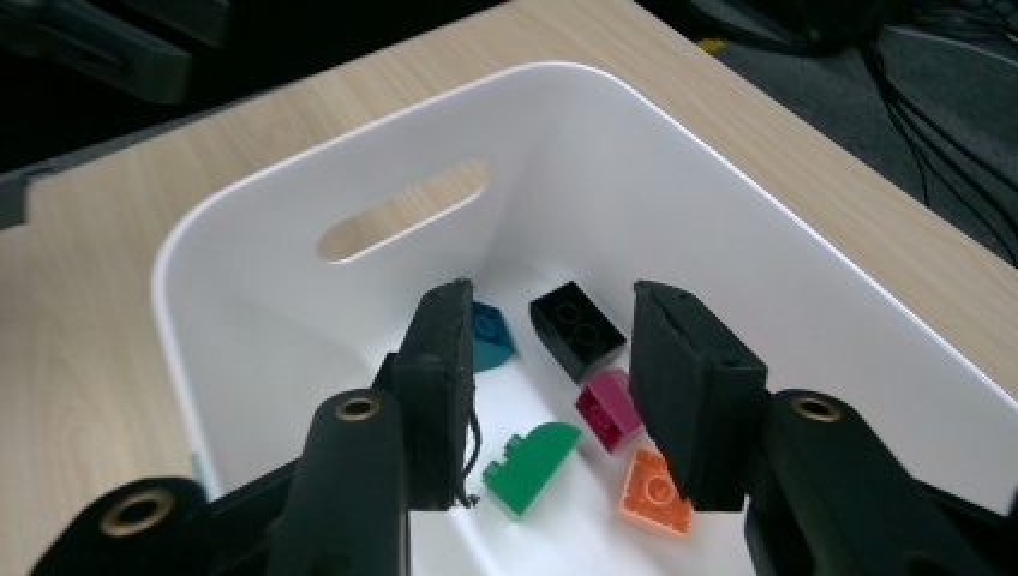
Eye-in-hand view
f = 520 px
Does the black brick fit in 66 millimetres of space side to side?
yes
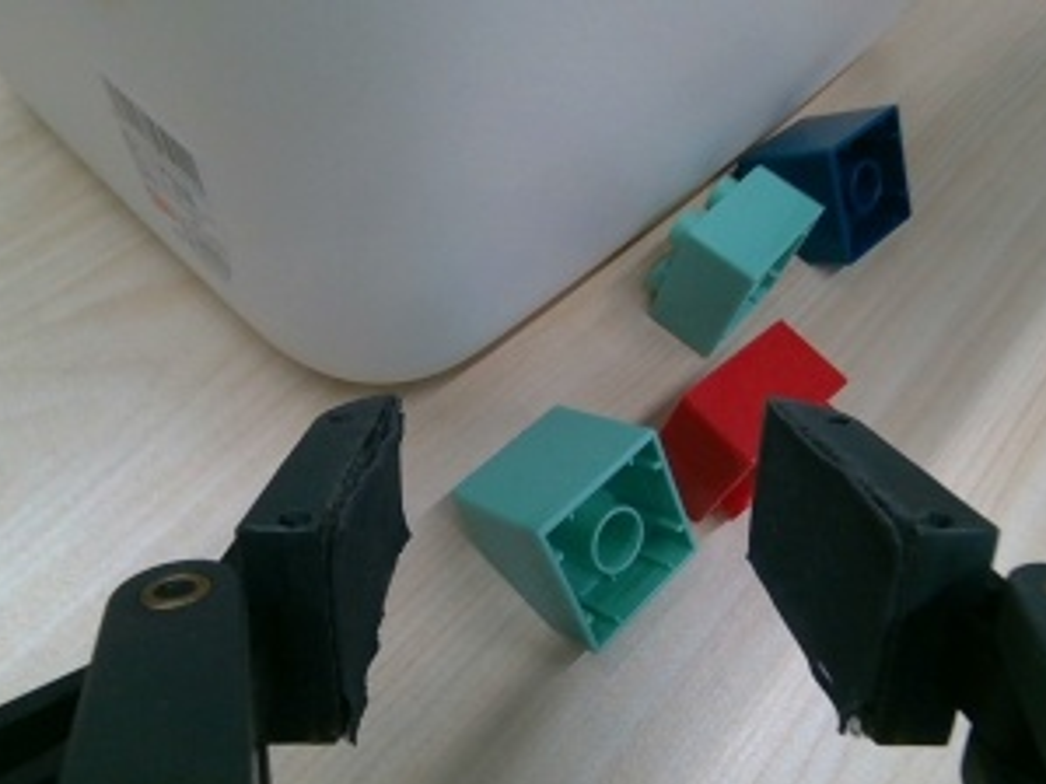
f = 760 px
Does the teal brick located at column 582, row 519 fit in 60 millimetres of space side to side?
yes
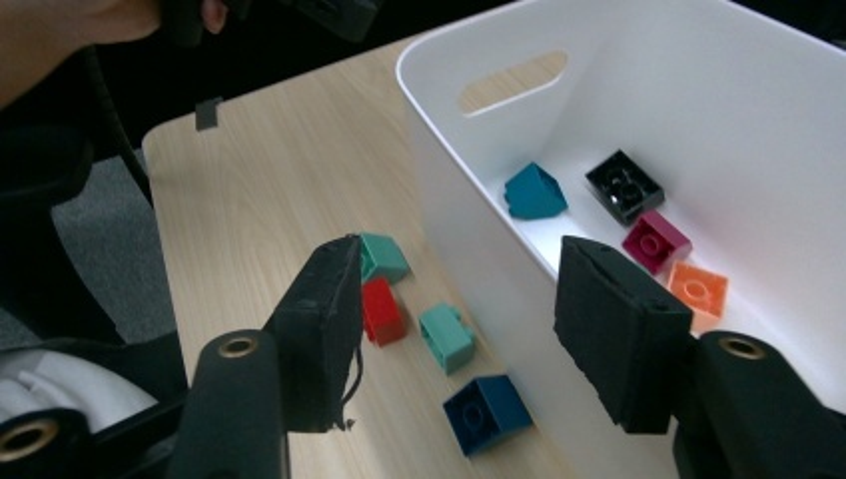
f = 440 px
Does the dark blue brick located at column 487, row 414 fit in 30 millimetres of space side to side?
no
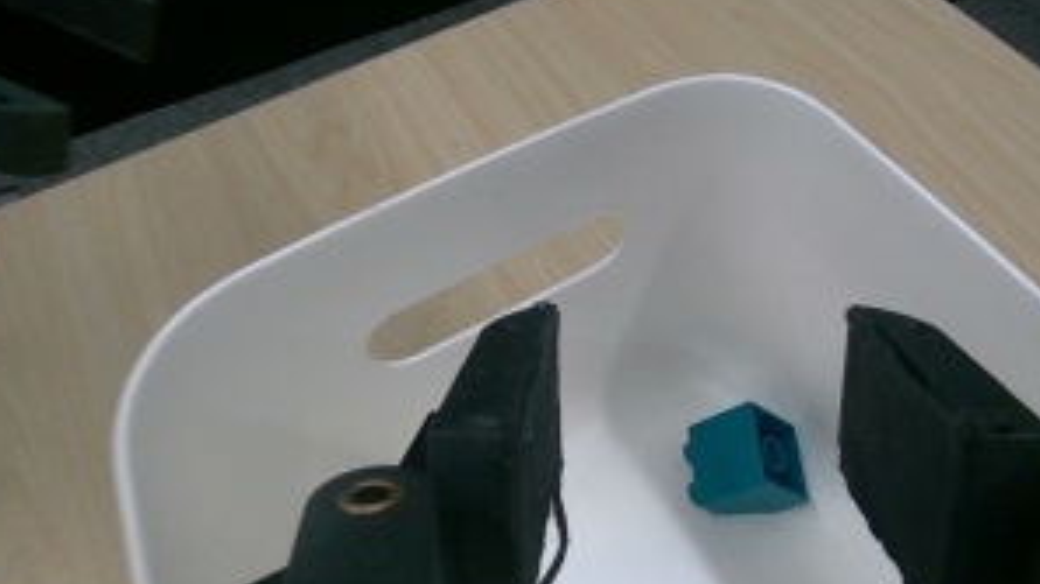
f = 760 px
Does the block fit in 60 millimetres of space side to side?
yes
